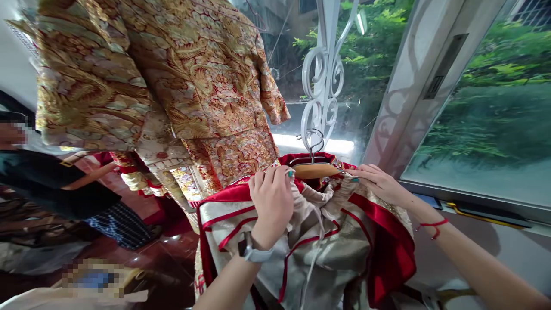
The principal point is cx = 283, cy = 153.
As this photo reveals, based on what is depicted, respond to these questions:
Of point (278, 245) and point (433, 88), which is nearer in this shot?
point (278, 245)

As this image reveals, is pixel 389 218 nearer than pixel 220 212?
No

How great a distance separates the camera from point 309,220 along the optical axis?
360 millimetres

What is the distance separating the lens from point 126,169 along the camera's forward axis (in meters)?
0.491

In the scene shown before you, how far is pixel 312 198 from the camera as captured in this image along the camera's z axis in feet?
0.984

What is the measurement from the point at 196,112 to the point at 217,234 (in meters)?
0.374

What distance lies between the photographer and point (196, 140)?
41.2 cm

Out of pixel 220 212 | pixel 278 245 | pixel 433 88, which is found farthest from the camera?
pixel 433 88

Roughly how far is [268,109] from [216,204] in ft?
1.712

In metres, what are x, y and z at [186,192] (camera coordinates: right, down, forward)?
(-0.414, 0.223, 0.590)

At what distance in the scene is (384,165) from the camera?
0.613 meters

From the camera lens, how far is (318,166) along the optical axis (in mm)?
280

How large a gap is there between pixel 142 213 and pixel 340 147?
2413 mm

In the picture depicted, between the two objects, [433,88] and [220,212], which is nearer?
[220,212]

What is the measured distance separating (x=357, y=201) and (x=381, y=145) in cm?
38.4

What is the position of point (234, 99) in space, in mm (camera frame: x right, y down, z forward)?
(-157, -227, 439)

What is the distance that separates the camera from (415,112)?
0.449 m

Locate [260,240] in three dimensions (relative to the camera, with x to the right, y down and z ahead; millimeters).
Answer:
(-34, 171, 204)

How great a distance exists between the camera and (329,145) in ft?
3.743

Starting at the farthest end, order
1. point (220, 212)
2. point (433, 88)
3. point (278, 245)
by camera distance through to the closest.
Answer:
point (433, 88) > point (278, 245) > point (220, 212)

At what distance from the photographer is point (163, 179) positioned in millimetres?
561

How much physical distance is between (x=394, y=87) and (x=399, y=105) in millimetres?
76

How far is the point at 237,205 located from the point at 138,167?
0.558 metres
